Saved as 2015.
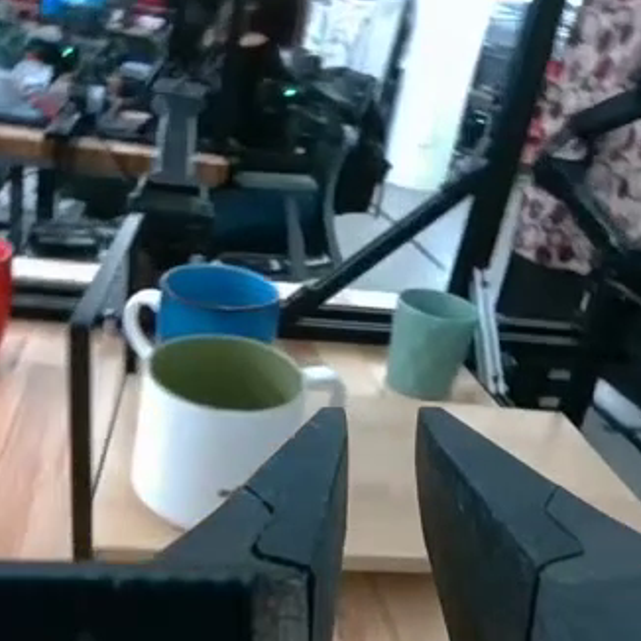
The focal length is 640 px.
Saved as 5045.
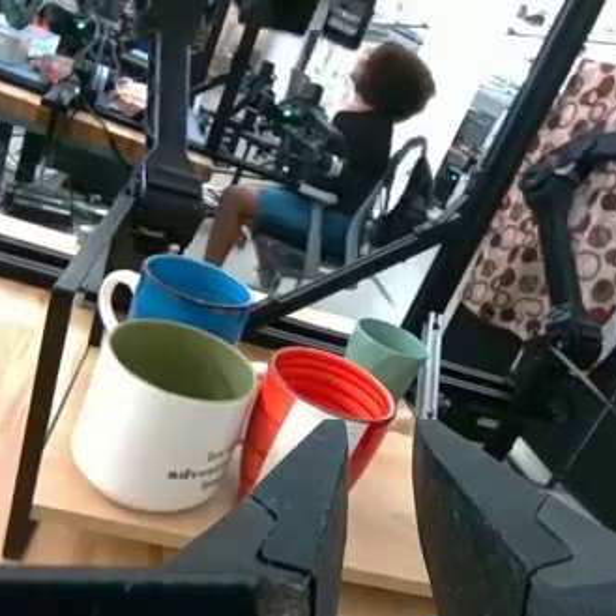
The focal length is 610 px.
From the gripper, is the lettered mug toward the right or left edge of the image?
left
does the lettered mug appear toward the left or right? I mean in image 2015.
left
